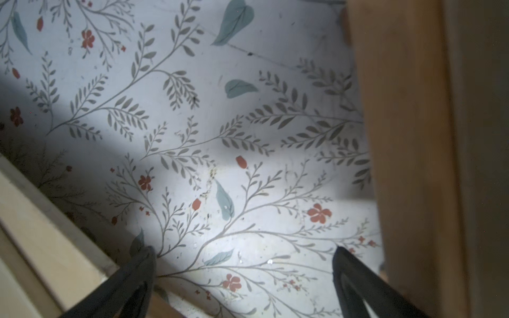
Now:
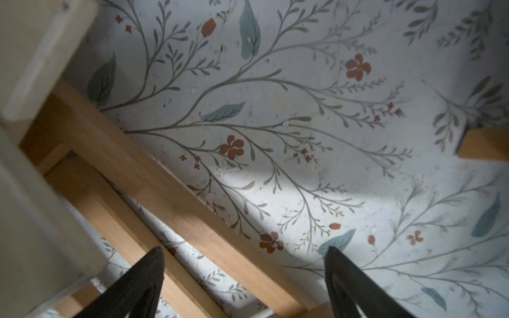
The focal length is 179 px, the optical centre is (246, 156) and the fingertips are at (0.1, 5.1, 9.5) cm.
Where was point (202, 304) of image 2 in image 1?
out of view
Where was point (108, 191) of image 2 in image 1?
out of view
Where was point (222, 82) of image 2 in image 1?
[213, 237]
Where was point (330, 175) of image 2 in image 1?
[322, 300]
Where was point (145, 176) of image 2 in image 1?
out of view
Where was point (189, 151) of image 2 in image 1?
[201, 287]
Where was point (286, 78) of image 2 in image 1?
[260, 229]
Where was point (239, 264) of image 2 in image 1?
out of view
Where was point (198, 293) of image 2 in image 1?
out of view
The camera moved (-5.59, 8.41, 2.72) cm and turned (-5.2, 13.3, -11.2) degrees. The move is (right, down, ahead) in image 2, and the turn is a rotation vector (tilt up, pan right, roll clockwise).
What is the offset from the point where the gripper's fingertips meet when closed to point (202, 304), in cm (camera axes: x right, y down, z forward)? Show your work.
Match in image 1: out of view, so can't triangulate
Depth by eye ≈ 14.0 cm
Right of the camera ≈ -3.5 cm
Down from the camera ≈ 10.8 cm
Offset = (right, down, depth) − fingertips = (-3.5, 10.8, 14.0) − (0.1, 5.1, 9.5) = (-3.6, 5.7, 4.5) cm
Is that point where the fingertips would close? no
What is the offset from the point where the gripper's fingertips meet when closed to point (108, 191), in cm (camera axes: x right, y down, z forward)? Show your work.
Match in image 1: out of view, so can't triangulate
Depth by eye ≈ 12.1 cm
Right of the camera ≈ -9.4 cm
Down from the camera ≈ 2.2 cm
Offset = (right, down, depth) − fingertips = (-9.4, 2.2, 12.1) − (0.1, 5.1, 9.5) = (-9.5, -2.9, 2.6) cm
Is that point where the fingertips would close? no
